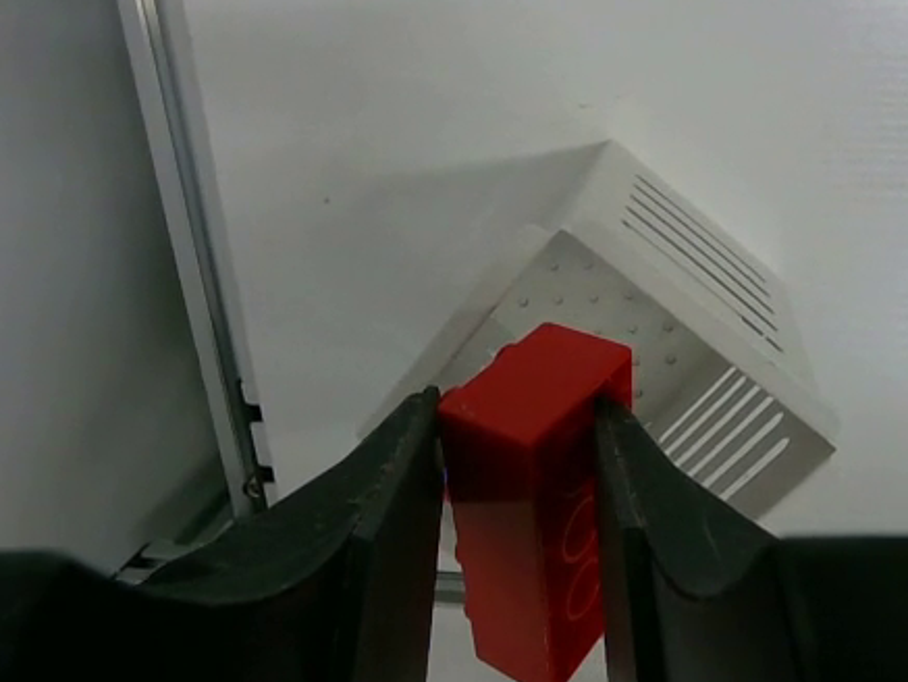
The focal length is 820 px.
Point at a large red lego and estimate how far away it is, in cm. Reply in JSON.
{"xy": [518, 427], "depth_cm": 13.1}
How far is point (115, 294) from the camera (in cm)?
36.6
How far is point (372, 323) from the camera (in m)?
0.296
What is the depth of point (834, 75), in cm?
23.9
